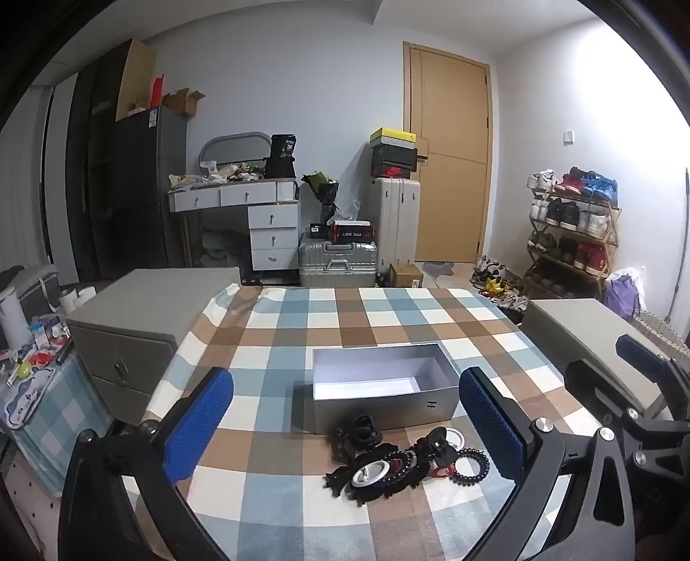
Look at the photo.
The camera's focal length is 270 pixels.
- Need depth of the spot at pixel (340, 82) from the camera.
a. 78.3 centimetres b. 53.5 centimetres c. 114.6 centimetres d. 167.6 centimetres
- d
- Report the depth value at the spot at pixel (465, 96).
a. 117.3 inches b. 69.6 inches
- b
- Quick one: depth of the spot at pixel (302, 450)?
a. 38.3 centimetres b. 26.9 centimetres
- b
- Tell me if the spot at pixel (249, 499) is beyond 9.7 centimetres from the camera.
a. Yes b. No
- a
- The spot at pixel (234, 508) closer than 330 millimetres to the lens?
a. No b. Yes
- b
